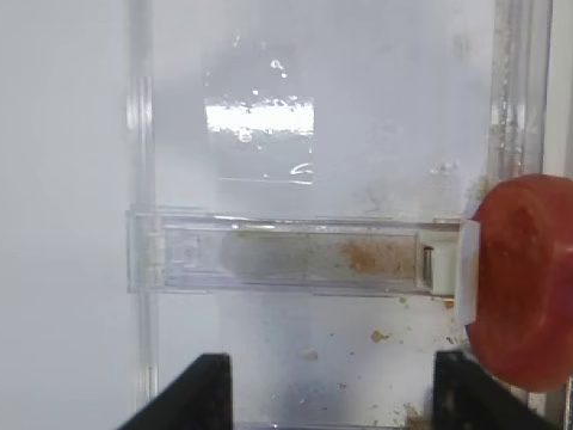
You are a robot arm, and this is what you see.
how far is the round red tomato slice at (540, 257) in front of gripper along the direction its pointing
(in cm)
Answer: 8.9
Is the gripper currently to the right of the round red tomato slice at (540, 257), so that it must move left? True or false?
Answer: false
